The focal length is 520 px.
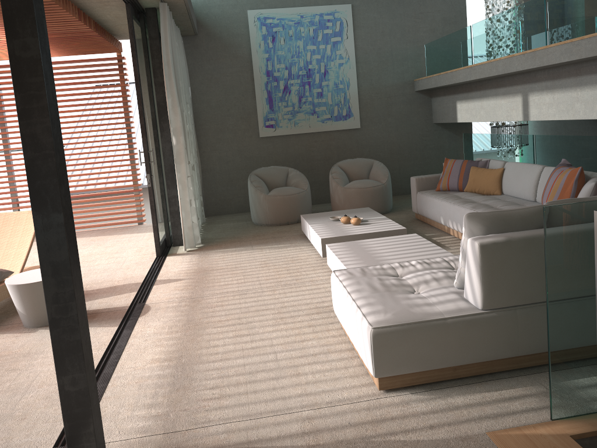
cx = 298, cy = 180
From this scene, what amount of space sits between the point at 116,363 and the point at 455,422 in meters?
2.10

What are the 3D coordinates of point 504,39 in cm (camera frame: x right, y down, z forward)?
(252, -173, 632)

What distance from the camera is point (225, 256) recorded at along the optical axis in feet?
19.1

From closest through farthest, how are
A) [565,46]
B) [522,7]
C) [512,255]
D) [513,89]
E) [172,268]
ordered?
[512,255] < [565,46] < [172,268] < [522,7] < [513,89]

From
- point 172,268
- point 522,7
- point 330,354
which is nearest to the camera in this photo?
point 330,354

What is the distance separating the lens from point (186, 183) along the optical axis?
620cm

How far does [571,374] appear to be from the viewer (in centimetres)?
231

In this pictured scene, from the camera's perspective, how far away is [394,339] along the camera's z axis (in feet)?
8.54

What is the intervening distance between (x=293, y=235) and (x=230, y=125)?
271 cm

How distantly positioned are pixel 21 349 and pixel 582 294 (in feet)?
11.9

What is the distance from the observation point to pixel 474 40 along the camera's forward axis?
7057 millimetres

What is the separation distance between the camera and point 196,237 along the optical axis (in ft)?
21.0

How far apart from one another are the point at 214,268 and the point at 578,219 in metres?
3.84

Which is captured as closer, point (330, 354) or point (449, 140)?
point (330, 354)

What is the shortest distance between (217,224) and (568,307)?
6.06 metres

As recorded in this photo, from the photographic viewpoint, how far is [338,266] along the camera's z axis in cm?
441

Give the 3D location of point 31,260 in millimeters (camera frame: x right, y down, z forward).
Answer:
(-3404, 1017, 6575)

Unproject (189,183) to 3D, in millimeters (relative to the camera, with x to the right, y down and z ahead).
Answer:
(-1341, 34, 6352)

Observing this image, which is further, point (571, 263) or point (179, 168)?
point (179, 168)

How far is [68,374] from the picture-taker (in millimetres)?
2184

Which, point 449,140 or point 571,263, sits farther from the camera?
point 449,140

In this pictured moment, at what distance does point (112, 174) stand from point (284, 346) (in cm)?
928

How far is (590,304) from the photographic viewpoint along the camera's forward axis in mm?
2286
